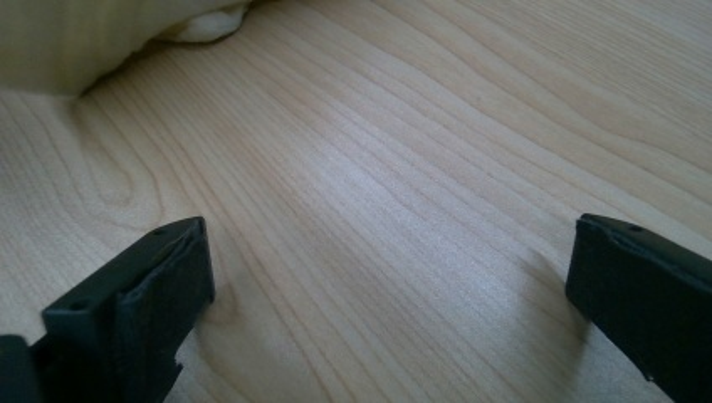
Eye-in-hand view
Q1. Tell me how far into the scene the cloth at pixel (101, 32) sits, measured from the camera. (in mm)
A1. 111 mm

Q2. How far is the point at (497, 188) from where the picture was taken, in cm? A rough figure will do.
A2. 11 cm

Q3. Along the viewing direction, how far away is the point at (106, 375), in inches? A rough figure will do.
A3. 2 in

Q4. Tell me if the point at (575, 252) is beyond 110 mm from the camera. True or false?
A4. False

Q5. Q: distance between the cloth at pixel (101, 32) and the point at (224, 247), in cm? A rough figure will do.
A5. 8 cm

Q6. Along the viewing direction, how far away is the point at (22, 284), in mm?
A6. 96 mm

